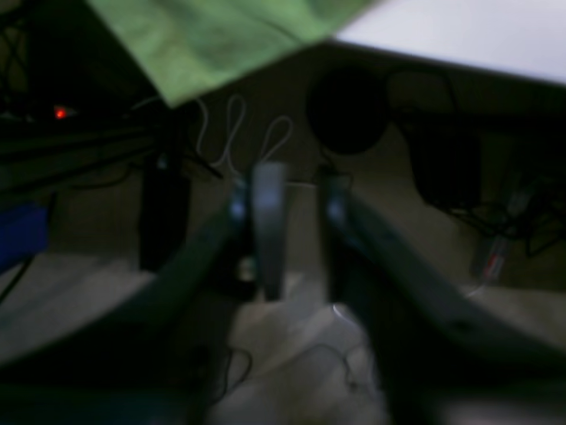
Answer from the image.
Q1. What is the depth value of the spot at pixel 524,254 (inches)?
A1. 36.4

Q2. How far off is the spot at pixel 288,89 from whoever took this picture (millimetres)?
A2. 813

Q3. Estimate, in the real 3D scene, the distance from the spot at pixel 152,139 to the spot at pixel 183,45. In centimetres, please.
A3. 50.3

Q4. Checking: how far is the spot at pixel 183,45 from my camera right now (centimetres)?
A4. 13.7

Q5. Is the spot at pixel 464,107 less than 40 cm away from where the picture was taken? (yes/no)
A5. no

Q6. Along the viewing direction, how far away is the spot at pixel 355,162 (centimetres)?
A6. 86.2

